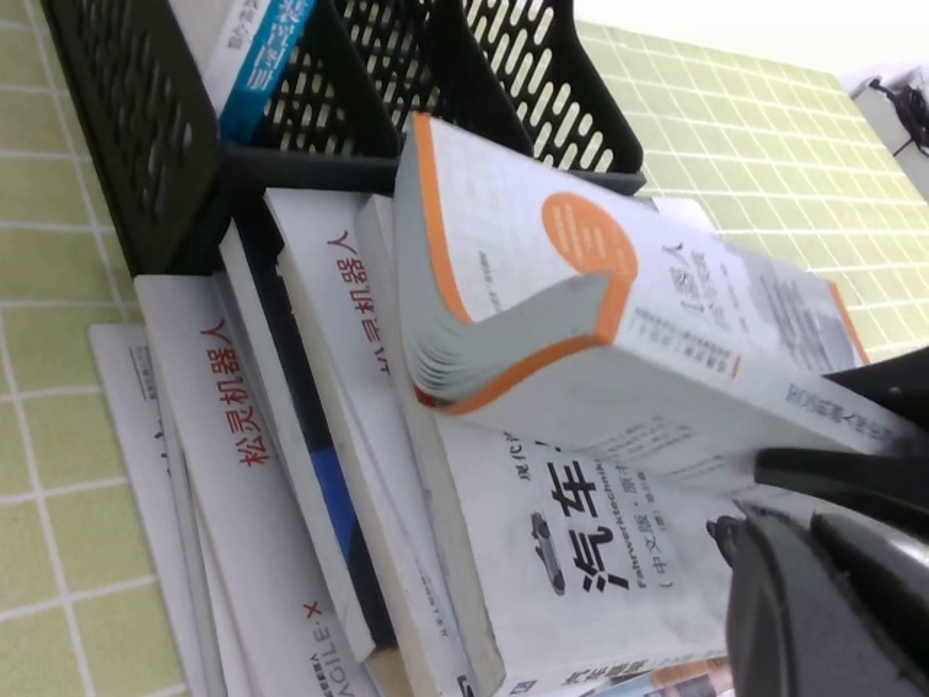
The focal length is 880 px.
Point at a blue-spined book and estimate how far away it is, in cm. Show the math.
Pixel: (234, 124)
Opposite edges: (246, 59), (280, 75)
Size in the image = sqrt((280 - 246)**2 + (75 - 59)**2) = 38 px
Physical size ~ 1.5 cm
Depth = focal length * physical size / size in the image = 880 * 1.5 / 38 = 34.7 cm
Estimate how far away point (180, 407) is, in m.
0.352
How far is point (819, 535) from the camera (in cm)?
10.5
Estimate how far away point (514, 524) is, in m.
0.296
